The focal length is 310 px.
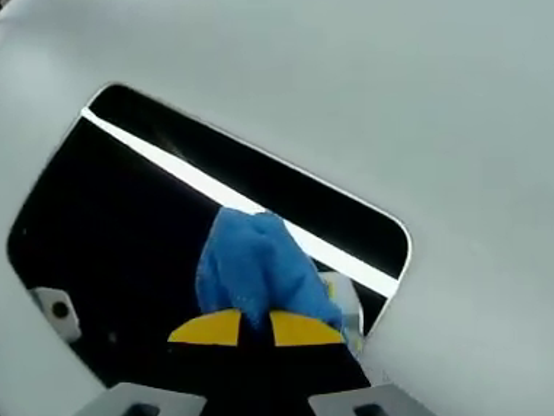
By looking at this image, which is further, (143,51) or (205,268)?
(143,51)

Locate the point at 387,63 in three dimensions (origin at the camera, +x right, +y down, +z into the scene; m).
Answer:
(0.072, -0.089, 0.170)

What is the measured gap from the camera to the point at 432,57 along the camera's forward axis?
167mm

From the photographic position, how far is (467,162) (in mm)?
147

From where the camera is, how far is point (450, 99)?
0.518ft

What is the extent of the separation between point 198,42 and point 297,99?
0.09 meters

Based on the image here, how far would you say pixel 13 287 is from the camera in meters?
0.16

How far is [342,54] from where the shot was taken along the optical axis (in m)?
0.18

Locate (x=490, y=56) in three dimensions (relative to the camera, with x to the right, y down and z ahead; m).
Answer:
(0.160, -0.102, 0.163)

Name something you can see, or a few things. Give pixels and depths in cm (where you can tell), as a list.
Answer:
- dark rectangular mirror [150,210]
- round white table [371,51]: 17.4 cm

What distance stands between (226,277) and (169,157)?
0.08 meters

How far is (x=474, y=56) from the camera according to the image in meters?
0.16

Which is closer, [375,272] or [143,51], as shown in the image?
[375,272]

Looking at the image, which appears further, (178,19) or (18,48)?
(18,48)

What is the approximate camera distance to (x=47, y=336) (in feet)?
0.49

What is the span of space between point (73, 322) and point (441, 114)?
0.823 ft

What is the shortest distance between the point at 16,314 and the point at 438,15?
1.280 ft

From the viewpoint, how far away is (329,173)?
15.6 cm
